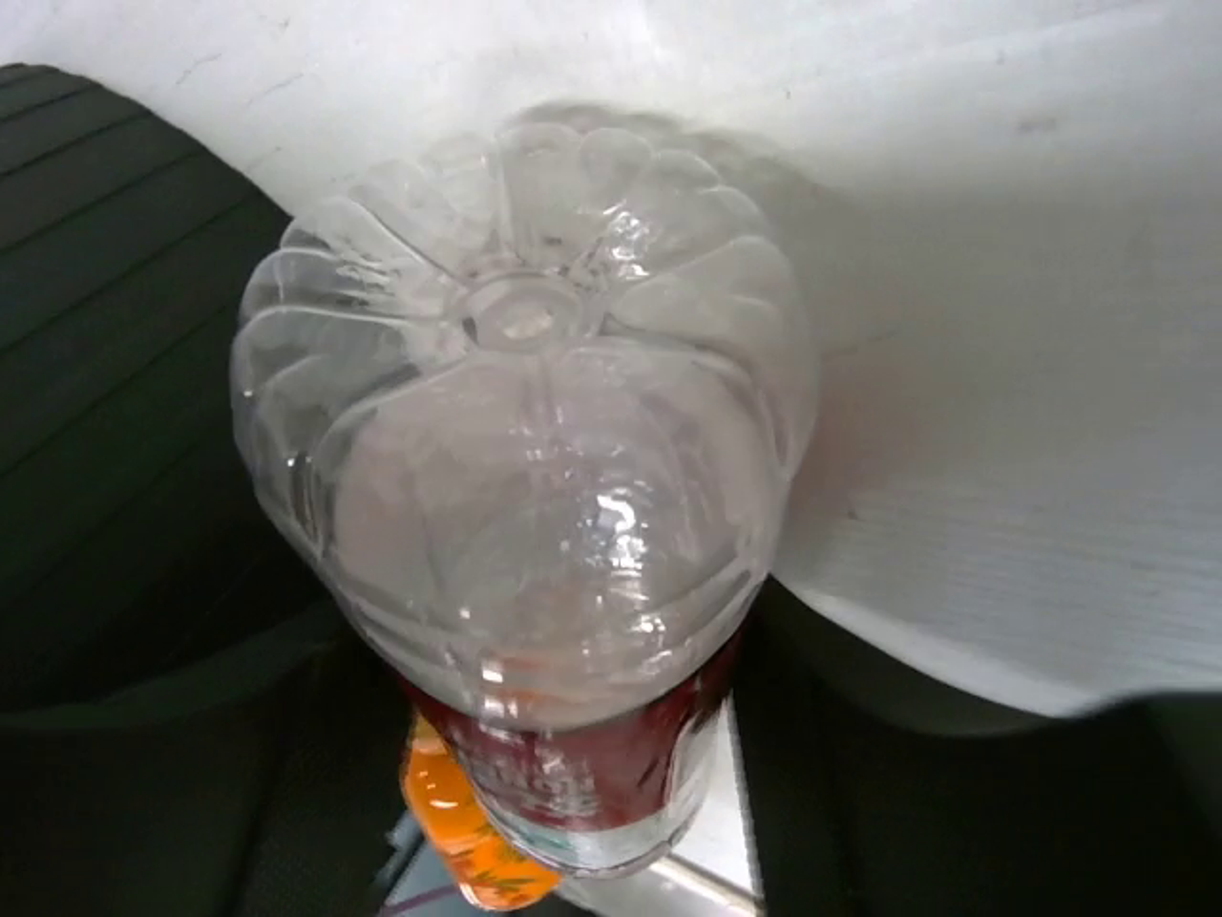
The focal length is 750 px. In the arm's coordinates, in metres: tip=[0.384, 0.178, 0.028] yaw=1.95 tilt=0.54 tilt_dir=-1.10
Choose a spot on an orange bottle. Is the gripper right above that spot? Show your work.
Orange bottle: at (499, 879)
Spot straight below the gripper: (622, 493)
Offset right in the picture ~ -0.021 m
Offset up in the picture ~ -0.237 m
Picture right, in the arm's axes = (cos(yaw), sin(yaw)) = (cos(1.95), sin(1.95)) = (-0.370, 0.929)
Picture up, in the arm's axes = (-sin(yaw), cos(yaw)) = (-0.929, -0.370)
Move = offset right * picture right + offset up * picture up = -0.021 * (-0.370, 0.929) + (-0.237) * (-0.929, -0.370) = (0.228, 0.068) m
New position = tip + move = (0.384, 0.178) + (0.228, 0.068) = (0.612, 0.246) m
Length of the move = sqrt(0.228**2 + 0.068**2) = 0.238 m
Lined up (within 0.02 m)? 0.238 >= 0.02, so no
